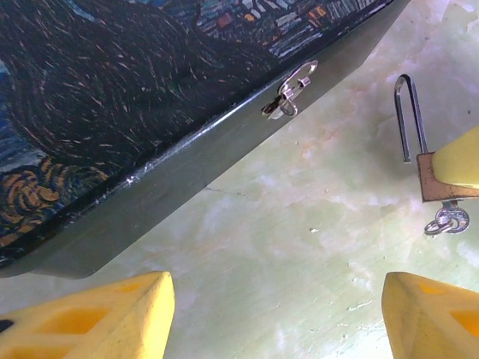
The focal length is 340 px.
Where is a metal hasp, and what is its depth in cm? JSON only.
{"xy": [284, 105], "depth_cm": 14.9}
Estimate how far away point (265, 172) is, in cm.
20.2
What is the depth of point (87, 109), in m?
0.103
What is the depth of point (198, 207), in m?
0.186
